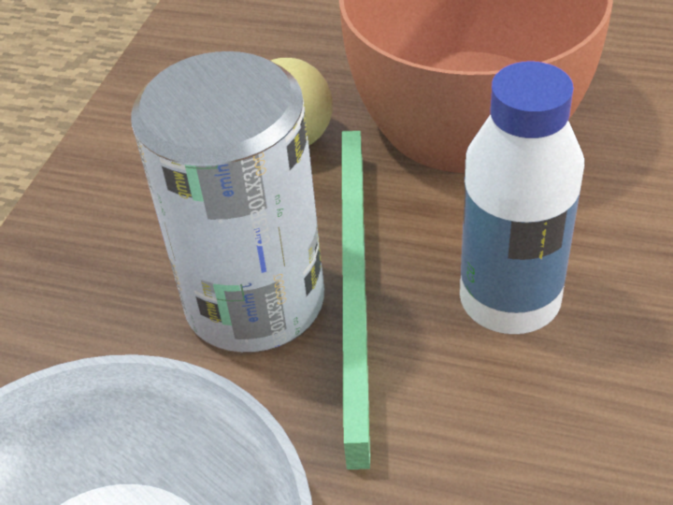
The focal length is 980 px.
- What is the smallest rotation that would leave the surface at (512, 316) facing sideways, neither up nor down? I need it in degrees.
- 1 degree
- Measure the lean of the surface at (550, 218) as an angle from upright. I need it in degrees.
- 1 degree
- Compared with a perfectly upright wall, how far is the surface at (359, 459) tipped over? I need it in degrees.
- 0 degrees
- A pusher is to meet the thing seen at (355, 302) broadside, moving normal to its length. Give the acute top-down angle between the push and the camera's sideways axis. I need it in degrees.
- 4 degrees
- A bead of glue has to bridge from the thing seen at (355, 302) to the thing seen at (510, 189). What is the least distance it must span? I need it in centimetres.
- 4 cm
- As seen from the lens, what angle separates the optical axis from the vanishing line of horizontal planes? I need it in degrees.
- 47 degrees
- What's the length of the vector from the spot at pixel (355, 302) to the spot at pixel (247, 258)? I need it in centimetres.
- 6 cm
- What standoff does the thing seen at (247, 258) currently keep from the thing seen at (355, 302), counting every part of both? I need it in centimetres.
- 1 cm
